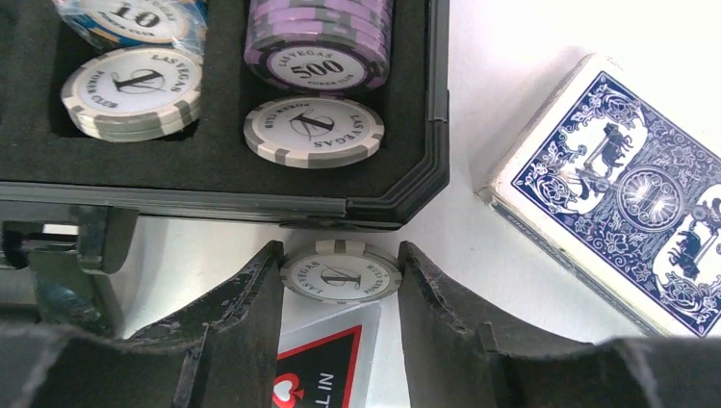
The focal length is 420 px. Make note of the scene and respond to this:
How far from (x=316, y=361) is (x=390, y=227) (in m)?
0.056

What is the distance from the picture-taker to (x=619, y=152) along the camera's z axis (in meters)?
0.146

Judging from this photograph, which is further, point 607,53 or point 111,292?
point 607,53

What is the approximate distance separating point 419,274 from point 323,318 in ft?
0.168

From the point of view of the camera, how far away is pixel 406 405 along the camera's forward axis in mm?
150

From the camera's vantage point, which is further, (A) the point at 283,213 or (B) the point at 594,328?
(B) the point at 594,328

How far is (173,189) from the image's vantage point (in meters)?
0.106

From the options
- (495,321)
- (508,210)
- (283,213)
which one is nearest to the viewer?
(495,321)

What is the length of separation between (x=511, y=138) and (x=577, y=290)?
0.063 meters

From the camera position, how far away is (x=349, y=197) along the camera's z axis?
0.107 metres

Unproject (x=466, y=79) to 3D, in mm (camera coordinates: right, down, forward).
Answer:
(42, -50, 168)

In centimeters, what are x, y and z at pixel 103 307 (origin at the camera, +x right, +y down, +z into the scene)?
(-8.1, 3.2, 12.7)

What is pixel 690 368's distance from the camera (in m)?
0.032

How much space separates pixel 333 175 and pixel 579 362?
0.076m

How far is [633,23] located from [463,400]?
17.6 centimetres

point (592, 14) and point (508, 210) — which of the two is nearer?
point (508, 210)

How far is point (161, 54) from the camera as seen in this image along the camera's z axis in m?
0.123

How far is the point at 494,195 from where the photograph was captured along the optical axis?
0.473 ft

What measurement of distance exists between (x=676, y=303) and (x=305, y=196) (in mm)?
128

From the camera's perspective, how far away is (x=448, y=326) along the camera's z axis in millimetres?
79

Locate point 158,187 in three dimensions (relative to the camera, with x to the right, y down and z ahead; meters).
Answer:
(-0.053, -0.004, 0.106)

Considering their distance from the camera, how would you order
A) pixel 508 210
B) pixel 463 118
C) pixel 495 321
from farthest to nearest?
pixel 463 118, pixel 508 210, pixel 495 321

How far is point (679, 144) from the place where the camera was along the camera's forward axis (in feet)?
0.482
